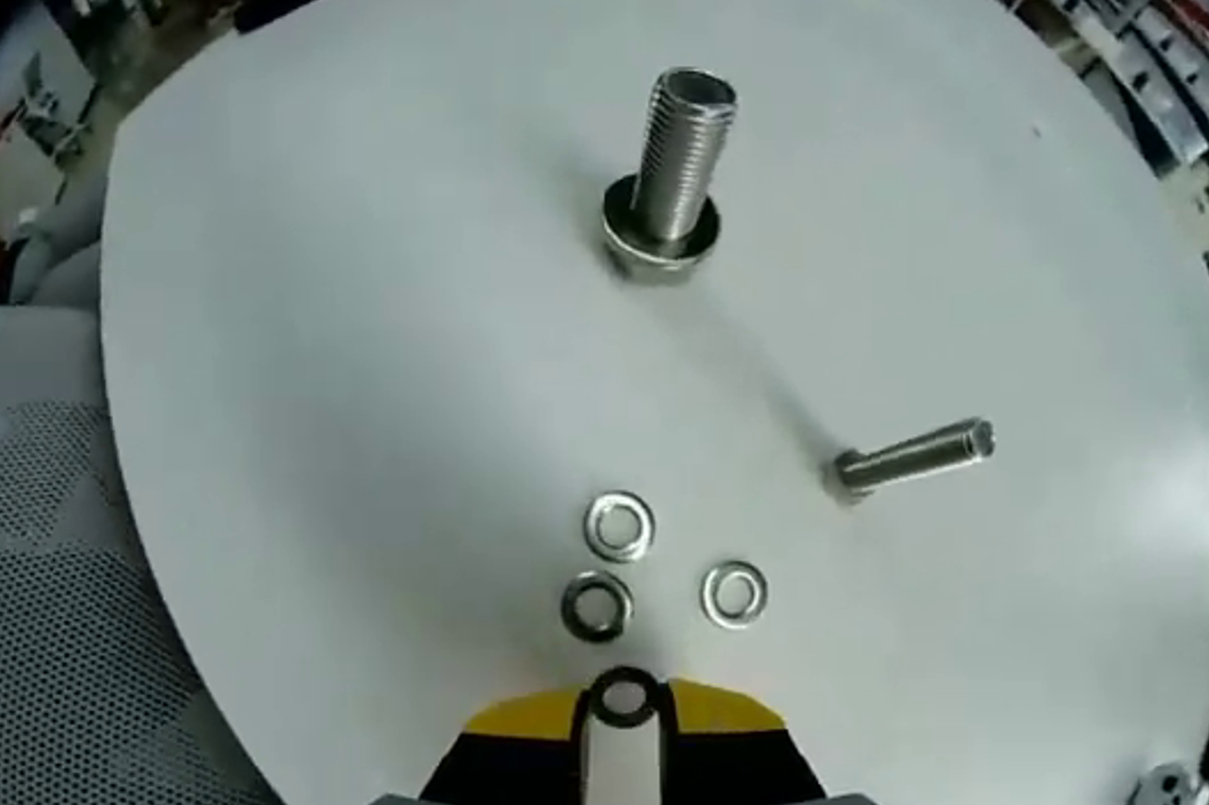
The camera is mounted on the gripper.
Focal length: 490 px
Query: Compared to 30 millimetres, is one of the loose washers wider?
Result: no
Query: Given the loose washers and the upright threaded stud, return the one farther from the camera.
Result: the loose washers
